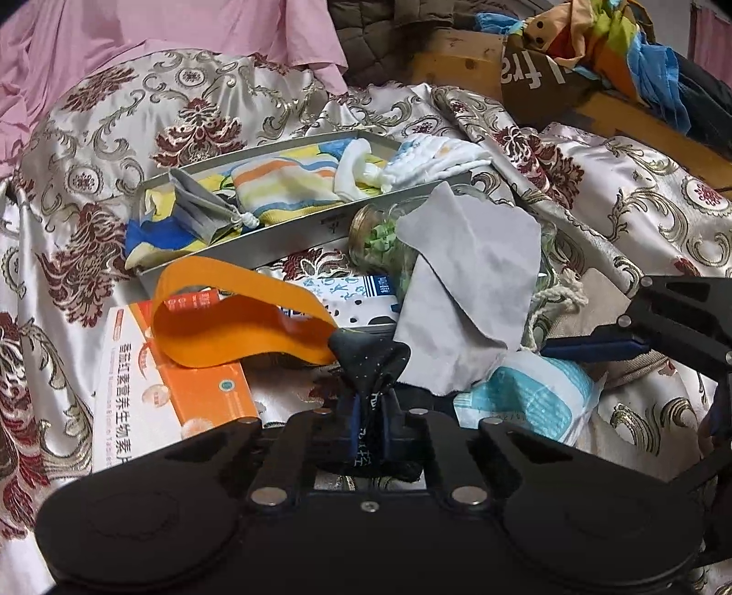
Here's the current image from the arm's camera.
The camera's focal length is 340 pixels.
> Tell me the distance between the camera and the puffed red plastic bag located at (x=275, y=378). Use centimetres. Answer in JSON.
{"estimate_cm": null}
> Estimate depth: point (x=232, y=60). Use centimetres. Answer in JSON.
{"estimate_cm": 50.3}
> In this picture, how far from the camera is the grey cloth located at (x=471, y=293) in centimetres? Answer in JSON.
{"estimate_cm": 19.7}
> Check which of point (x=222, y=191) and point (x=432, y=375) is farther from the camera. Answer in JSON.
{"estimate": "point (x=222, y=191)"}
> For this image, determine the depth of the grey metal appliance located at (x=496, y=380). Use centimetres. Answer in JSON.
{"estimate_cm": null}
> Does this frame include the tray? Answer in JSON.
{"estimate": true}
